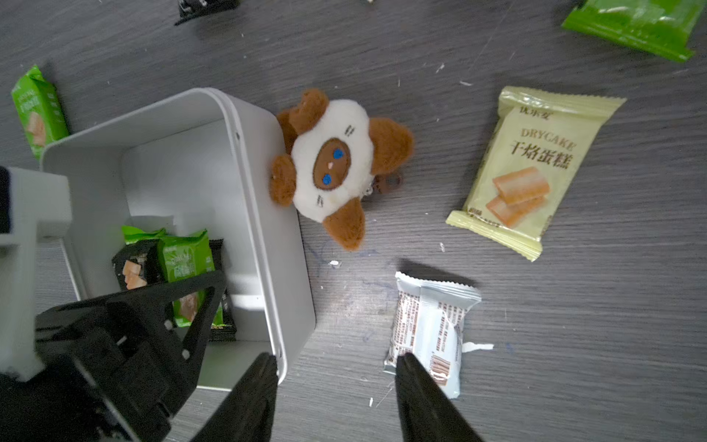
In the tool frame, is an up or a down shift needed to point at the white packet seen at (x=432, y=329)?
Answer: Move the gripper down.
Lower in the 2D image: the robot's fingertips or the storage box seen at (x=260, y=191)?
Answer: In the 2D image, the robot's fingertips appear lower than the storage box seen at (x=260, y=191).
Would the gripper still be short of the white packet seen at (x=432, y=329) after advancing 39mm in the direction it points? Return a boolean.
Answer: true
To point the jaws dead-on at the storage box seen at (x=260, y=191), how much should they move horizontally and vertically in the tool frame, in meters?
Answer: Go 0.05m left and 0.04m up.
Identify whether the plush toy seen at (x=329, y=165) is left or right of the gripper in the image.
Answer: Left, no doubt.
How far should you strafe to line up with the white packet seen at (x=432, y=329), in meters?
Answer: Probably 0.06m right.
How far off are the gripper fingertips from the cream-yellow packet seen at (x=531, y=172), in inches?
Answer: About 5in.
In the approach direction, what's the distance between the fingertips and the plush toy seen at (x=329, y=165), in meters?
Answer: 0.09m in the pointing direction.
